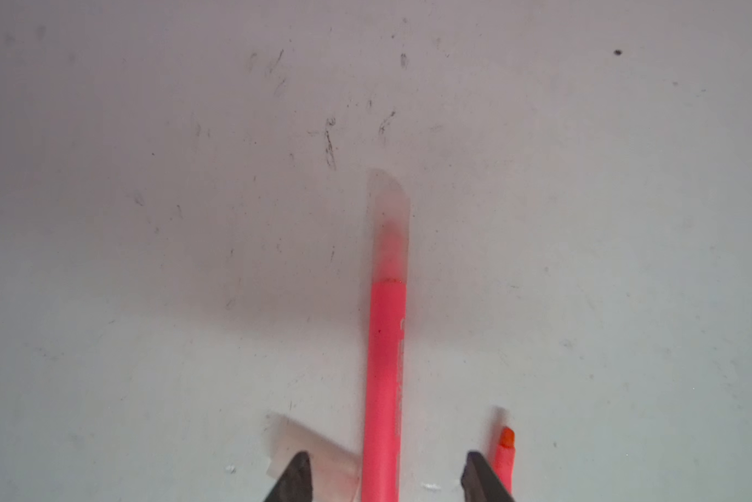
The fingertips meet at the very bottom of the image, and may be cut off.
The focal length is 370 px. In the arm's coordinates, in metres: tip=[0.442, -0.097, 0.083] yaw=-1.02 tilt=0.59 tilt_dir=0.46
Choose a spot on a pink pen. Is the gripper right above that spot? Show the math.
Pink pen: at (382, 399)
Spot straight below the gripper: (375, 420)
Gap right in the image ≈ 0.002 m
Gap up in the image ≈ 0.008 m
Image right, in the arm's axes = (cos(yaw), sin(yaw)) = (cos(-1.02), sin(-1.02)) = (0.523, -0.852)
Image up, in the arm's axes = (-sin(yaw), cos(yaw)) = (0.852, 0.523)
Move = gap right × image right + gap up × image up = 0.002 × (0.523, -0.852) + 0.008 × (0.852, 0.523) = (0.008, 0.002) m
New position = tip + move = (0.442, -0.097) + (0.008, 0.002) = (0.450, -0.095) m
Length of the move = √(0.008² + 0.002²) = 0.008 m
Lined up (within 0.02 m)? 0.008 < 0.02, so yes
